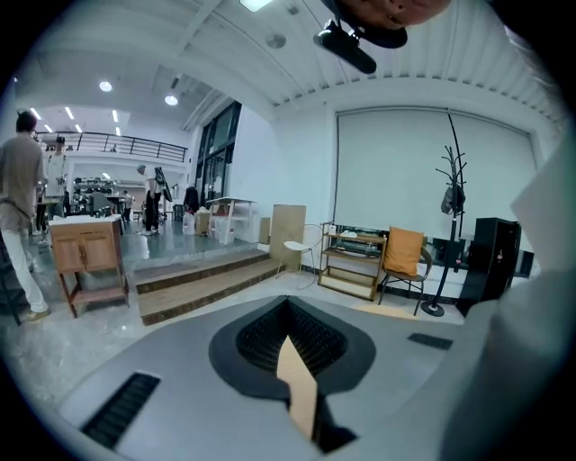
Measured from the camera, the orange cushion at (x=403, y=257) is 112.5 centimetres away.
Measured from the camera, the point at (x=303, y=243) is 204.4 centimetres away.
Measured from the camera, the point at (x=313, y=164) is 189.5 centimetres away.
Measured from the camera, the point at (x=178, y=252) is 149.2 centimetres away.
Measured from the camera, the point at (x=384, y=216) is 155.3 centimetres away.
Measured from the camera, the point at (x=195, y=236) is 252.9 centimetres away.
